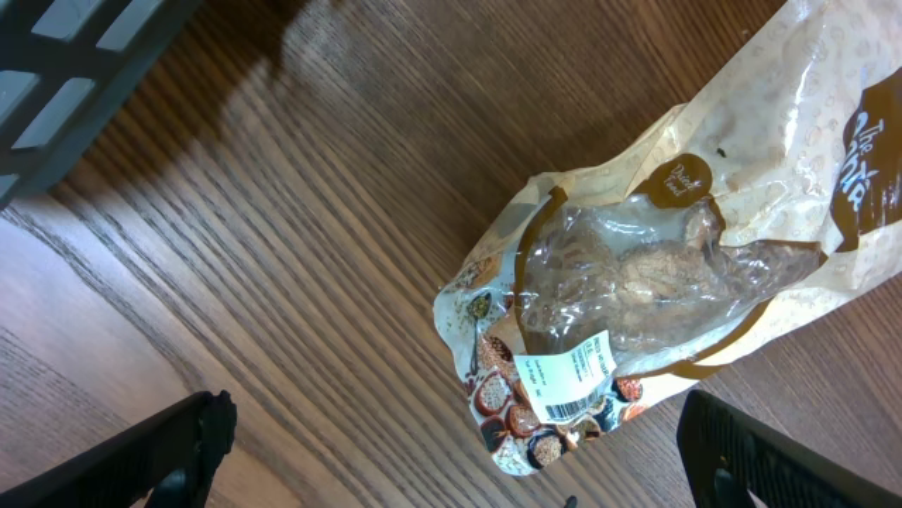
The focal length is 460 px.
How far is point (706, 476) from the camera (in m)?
0.085
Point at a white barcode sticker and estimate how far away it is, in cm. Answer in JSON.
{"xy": [565, 378], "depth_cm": 18.1}
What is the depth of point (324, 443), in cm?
21.1
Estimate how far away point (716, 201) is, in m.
0.165
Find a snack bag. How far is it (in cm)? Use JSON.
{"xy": [658, 256], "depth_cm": 16.8}
